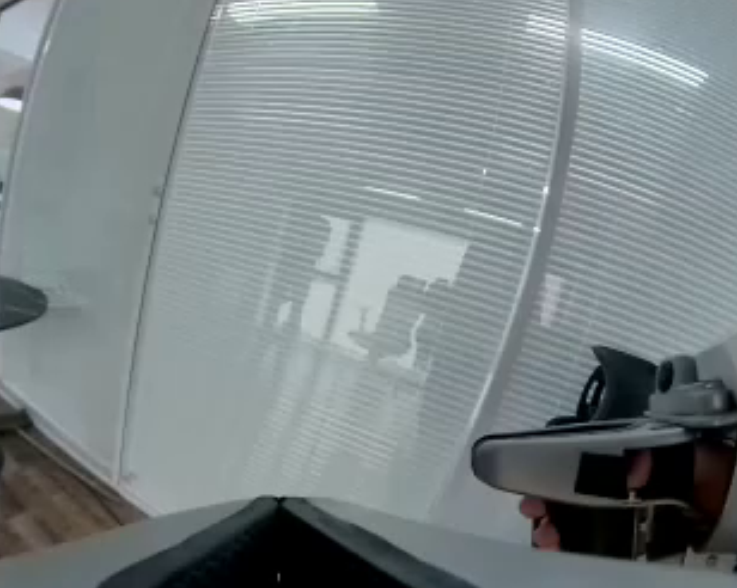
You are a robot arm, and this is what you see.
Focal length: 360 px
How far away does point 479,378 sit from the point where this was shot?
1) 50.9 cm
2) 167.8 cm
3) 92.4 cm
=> 3
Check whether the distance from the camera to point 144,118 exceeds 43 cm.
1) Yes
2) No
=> 1
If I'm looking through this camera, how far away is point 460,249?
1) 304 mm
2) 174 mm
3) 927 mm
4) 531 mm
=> 3
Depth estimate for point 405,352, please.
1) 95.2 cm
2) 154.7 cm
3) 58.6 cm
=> 1
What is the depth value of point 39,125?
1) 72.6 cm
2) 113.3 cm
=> 2
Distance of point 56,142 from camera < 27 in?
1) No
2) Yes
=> 1
